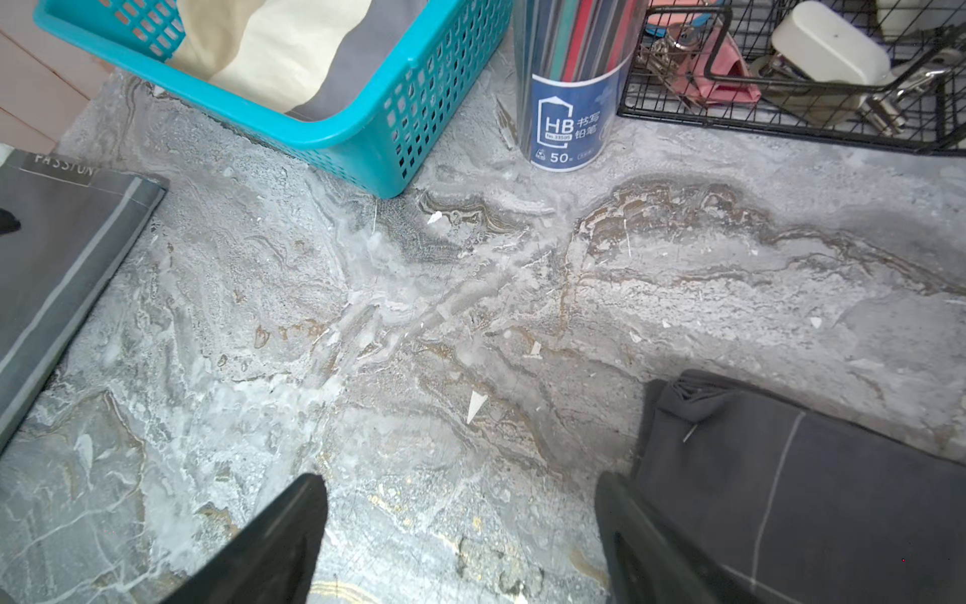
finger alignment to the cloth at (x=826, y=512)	6.2 inches to the right and 2.3 inches down.
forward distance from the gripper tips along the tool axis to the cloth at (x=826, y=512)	1.3 inches.
